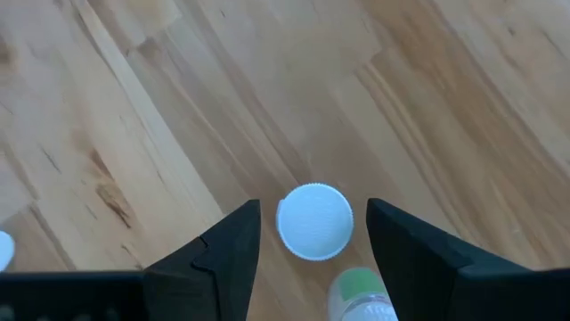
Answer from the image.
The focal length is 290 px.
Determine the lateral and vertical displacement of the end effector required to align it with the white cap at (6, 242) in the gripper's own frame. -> 17.7 cm left; 4.7 cm down
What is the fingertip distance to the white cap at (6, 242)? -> about 18.8 cm
